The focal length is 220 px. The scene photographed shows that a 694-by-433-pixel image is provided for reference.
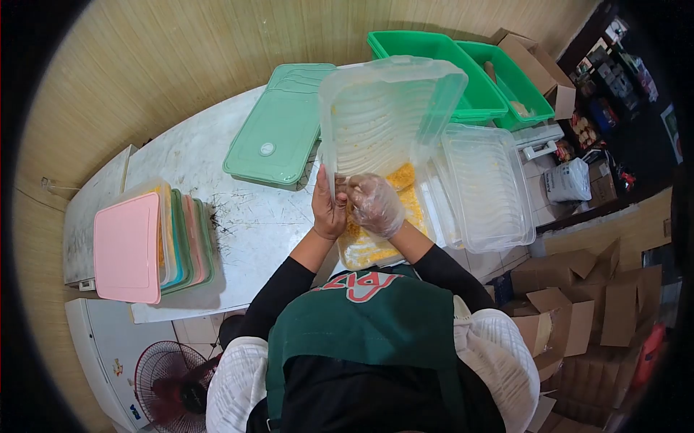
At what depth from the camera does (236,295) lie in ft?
1.509

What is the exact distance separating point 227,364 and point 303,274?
23.0 centimetres

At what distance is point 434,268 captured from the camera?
384mm

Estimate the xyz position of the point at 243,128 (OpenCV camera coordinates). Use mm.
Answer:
(-294, -246, 519)

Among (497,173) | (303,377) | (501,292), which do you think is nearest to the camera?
(303,377)

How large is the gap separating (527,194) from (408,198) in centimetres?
32.5

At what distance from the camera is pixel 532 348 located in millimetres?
601

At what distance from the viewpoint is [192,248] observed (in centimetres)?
38.2

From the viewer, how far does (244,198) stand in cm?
51.0

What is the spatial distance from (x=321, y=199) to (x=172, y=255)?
30.1cm

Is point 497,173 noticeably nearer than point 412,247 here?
No

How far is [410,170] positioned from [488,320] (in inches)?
14.15

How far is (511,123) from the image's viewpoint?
0.531m

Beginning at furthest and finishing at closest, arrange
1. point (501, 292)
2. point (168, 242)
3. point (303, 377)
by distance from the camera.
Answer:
point (501, 292)
point (168, 242)
point (303, 377)

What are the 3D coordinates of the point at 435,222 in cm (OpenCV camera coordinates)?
(20.6, 0.9, 51.8)

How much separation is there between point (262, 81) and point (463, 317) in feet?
3.164

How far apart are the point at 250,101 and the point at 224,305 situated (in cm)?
59.8

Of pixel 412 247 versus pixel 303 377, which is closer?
pixel 303 377

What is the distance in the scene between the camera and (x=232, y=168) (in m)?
0.487

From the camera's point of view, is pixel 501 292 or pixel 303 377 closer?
pixel 303 377

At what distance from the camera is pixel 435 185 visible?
1.757 feet

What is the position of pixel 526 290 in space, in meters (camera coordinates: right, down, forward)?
(1.185, 0.484, 1.094)

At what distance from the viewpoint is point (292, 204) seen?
0.515m
